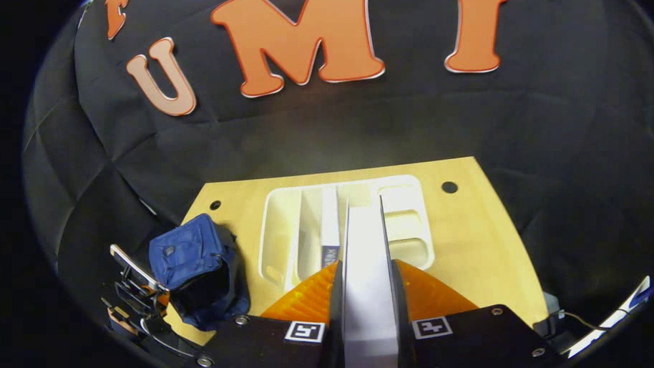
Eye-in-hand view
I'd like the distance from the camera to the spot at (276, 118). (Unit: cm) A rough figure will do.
62 centimeters.
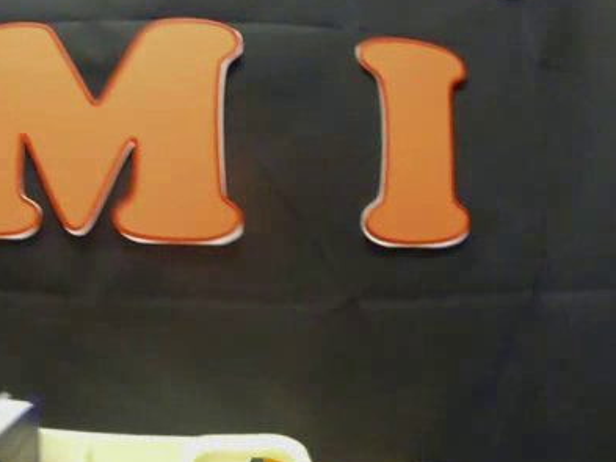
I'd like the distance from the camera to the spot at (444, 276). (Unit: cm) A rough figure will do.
72 centimeters.
